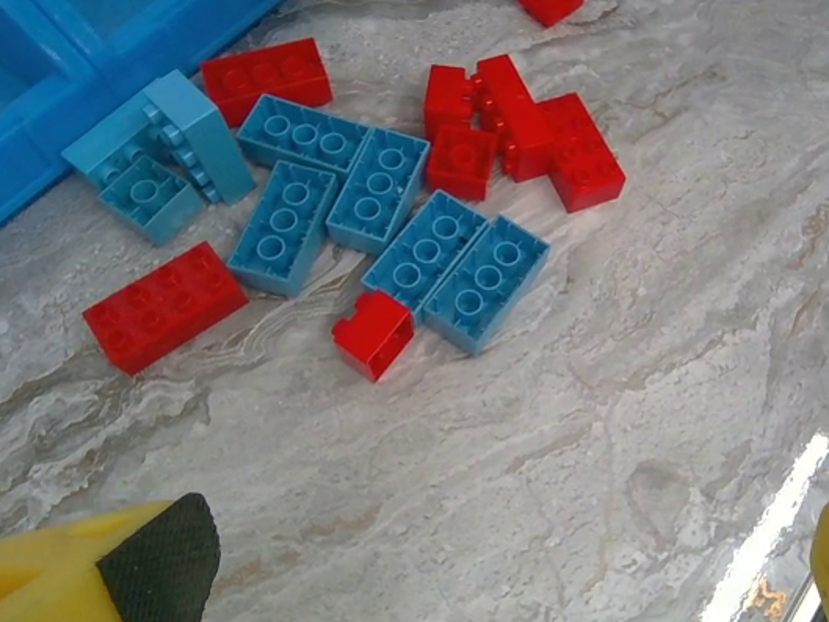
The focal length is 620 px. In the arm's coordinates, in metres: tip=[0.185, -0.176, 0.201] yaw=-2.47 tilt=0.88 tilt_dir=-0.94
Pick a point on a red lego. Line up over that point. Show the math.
Red lego: pixel (176, 301)
Going straight down, the gripper lands at: (486, 573)
Offset right in the image ≈ -0.145 m
Offset up in the image ≈ 0.114 m
Image right, in the arm's axes = (cos(yaw), sin(yaw)) = (cos(-2.47), sin(-2.47)) = (-0.783, -0.622)
Image up, in the arm's axes = (-sin(yaw), cos(yaw)) = (0.622, -0.783)
Move = offset right × image right + offset up × image up = -0.145 × (-0.783, -0.622) + 0.114 × (0.622, -0.783) = (0.184, 0.001) m
Target = tip + move = (0.185, -0.176) + (0.184, 0.001) = (0.369, -0.175) m
Length of the move = √(0.184² + 0.001²) = 0.184 m
Lined up before the move (within 0.02 m)? 0.184 ≥ 0.02, so no
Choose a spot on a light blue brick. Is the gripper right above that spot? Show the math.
Light blue brick: pixel (477, 296)
Going straight down, the gripper lands at: (486, 573)
Offset right in the image ≈ -0.006 m
Offset up in the image ≈ 0.120 m
Image right, in the arm's axes = (cos(yaw), sin(yaw)) = (cos(-2.47), sin(-2.47)) = (-0.783, -0.622)
Image up, in the arm's axes = (-sin(yaw), cos(yaw)) = (0.622, -0.783)
Move = offset right × image right + offset up × image up = -0.006 × (-0.783, -0.622) + 0.120 × (0.622, -0.783) = (0.079, -0.090) m
Target = tip + move = (0.185, -0.176) + (0.079, -0.090) = (0.264, -0.266) m
Length of the move = √(0.079² + (-0.090)²) = 0.120 m
Lined up (within 0.02 m)? 0.120 ≥ 0.02, so no
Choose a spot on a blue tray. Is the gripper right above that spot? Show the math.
Blue tray: pixel (101, 11)
Going straight down, the gripper lands at: (486, 573)
Offset right in the image ≈ -0.237 m
Offset up in the image ≈ 0.310 m
Image right, in the arm's axes = (cos(yaw), sin(yaw)) = (cos(-2.47), sin(-2.47)) = (-0.783, -0.622)
Image up, in the arm's axes = (-sin(yaw), cos(yaw)) = (0.622, -0.783)
Move = offset right × image right + offset up × image up = -0.237 × (-0.783, -0.622) + 0.310 × (0.622, -0.783) = (0.378, -0.095) m
Target = tip + move = (0.185, -0.176) + (0.378, -0.095) = (0.563, -0.271) m
Length of the move = √(0.378² + (-0.095)²) = 0.390 m
Lined up (within 0.02 m)? 0.390 ≥ 0.02, so no
